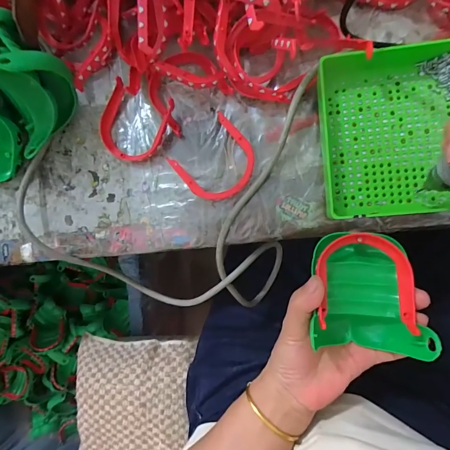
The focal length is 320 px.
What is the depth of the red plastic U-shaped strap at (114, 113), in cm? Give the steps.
Endpoints: (108, 101), (179, 130)
Actual size ≈ 8.2 cm
Size in pixels = √((179 - 108)² + (130 - 101)²) = 77 px
Depth = focal length · actual size / size in pixels = 320 · 8.2 / 77 = 34.1 cm
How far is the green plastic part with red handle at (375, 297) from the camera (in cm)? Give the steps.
Endpoints: (310, 339), (440, 339)
Actual size ≈ 10.9 cm
Size in pixels = 440 - 310 = 130 px
Depth = focal length · actual size / size in pixels = 320 · 10.9 / 130 = 26.8 cm
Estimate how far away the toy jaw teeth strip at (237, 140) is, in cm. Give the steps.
Endpoints: (189, 189), (245, 137)
Actual size ≈ 7.8 cm
Size in pixels = √((245 - 189)² + (189 - 137)²) = 76 px
Depth = focal length · actual size / size in pixels = 320 · 7.8 / 76 = 32.8 cm
